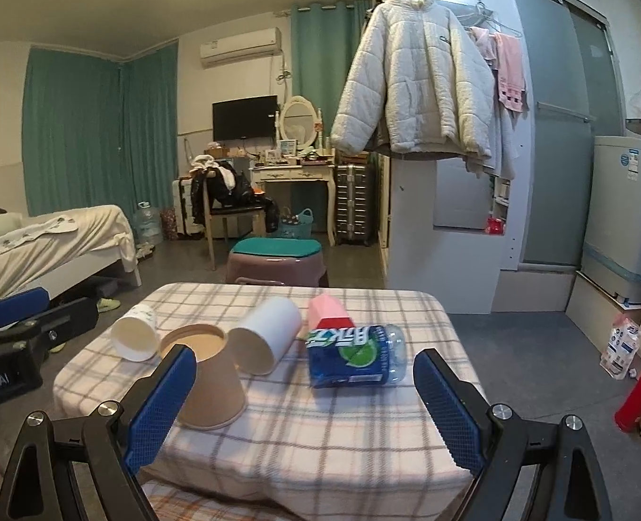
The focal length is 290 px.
| viewer distance to the white cup at (266, 336) | 32.5cm |
| depth of the blue-labelled plastic bottle at (354, 355) | 29.7cm |
| depth to the pink box at (330, 314) | 36.7cm |
| distance from point (259, 208) to point (151, 43) | 299.0cm |
| point (437, 455) camera range | 21.7cm |
| camera-to-point (504, 153) distance | 106.9cm |
| camera range to point (151, 43) | 244.3cm |
